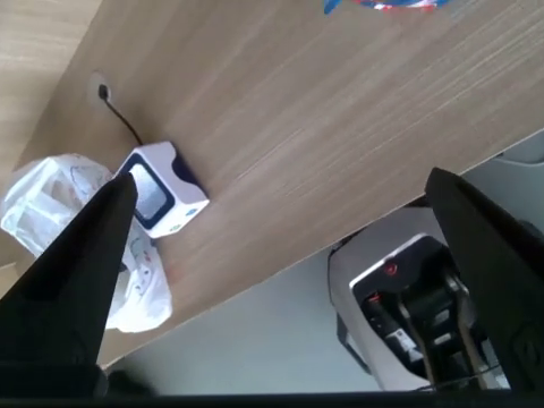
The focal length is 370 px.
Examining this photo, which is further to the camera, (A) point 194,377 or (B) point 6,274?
(A) point 194,377

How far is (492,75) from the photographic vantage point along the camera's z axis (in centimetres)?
34.5

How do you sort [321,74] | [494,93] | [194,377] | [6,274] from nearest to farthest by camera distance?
[494,93]
[321,74]
[6,274]
[194,377]

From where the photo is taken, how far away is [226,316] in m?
1.55

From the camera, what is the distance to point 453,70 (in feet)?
1.18

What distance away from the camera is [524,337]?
0.08 metres

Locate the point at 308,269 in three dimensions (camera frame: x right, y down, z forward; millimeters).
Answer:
(127, 227, 1301)

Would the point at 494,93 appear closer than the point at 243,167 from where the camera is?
Yes

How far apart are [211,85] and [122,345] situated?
54.4 cm

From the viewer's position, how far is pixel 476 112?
1.169 ft

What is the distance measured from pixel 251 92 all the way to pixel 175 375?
1.74m

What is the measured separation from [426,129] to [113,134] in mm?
476

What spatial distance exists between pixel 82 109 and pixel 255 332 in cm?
112.6

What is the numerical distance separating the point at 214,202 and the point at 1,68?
38.8cm

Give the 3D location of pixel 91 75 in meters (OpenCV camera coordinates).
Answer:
(-0.302, -0.215, 0.598)

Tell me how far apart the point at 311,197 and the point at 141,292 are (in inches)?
12.13

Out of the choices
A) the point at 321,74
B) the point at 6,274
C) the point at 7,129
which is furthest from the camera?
the point at 6,274

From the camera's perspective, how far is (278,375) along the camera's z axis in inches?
58.23

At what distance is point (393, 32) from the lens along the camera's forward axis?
0.37 m

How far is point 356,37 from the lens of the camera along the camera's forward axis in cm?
39.1

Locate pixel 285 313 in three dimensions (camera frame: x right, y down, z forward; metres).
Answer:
(0.048, 0.410, 1.395)

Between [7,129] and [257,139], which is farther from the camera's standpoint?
[7,129]

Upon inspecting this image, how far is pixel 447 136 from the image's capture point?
1.221 ft
